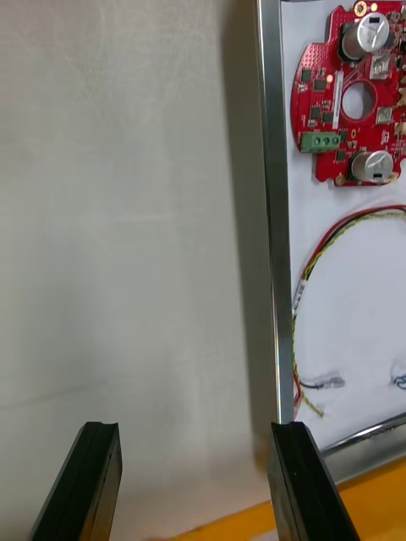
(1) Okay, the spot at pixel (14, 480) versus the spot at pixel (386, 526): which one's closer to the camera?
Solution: the spot at pixel (14, 480)
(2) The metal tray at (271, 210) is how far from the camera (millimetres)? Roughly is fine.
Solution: about 181 millimetres
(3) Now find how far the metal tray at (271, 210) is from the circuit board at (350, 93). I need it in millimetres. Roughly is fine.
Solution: about 78 millimetres
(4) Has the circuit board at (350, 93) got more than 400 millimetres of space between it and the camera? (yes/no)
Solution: no
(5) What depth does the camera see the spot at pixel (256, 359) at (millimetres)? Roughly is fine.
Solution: about 229 millimetres
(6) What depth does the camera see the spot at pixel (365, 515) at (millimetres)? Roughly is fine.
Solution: about 253 millimetres
